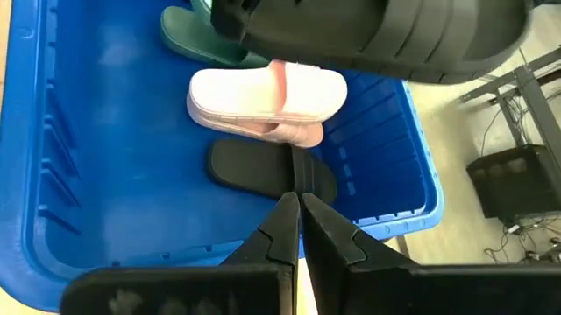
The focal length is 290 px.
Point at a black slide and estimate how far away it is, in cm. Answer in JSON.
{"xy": [267, 169], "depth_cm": 45.5}
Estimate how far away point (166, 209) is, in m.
0.389
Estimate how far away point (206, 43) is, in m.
0.470
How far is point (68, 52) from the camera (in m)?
0.282
